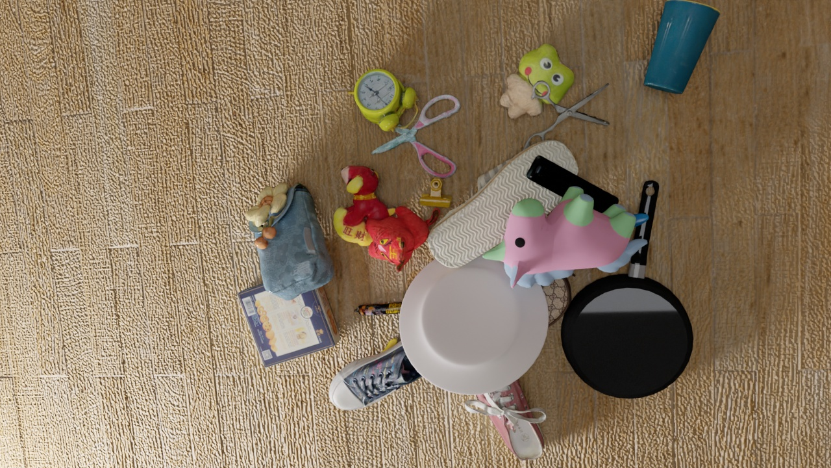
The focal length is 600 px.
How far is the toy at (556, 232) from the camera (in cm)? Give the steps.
Edges: (486, 252), (648, 219)
Actual span across the view ≈ 25.1 cm
Span in the image = √((648 - 486)² + (252 - 219)²) = 165 px
Distance from the camera = focal length × actual span / span in the image = 600 × 25.1 / 165 = 91.3 cm
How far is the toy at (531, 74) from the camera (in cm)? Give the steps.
Edges: (509, 117), (571, 69)
Actual span across the view ≈ 12.3 cm
Span in the image = √((571 - 509)² + (117 - 69)²) = 78 px
Distance from the camera = focal length × actual span / span in the image = 600 × 12.3 / 78 = 94.6 cm
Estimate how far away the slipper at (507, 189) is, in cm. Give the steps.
Edges: (429, 251), (573, 155)
Actual span across the view ≈ 27.8 cm
Span in the image = √((573 - 429)² + (251 - 155)²) = 173 px
Distance from the camera = focal length × actual span / span in the image = 600 × 27.8 / 173 = 96.4 cm
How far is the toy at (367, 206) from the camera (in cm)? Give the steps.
Edges: (364, 166), (365, 247)
Actual span across the view ≈ 13.5 cm
Span in the image = √((365 - 364)² + (247 - 166)²) = 81 px
Distance from the camera = focal length × actual span / span in the image = 600 × 13.5 / 81 = 100.0 cm
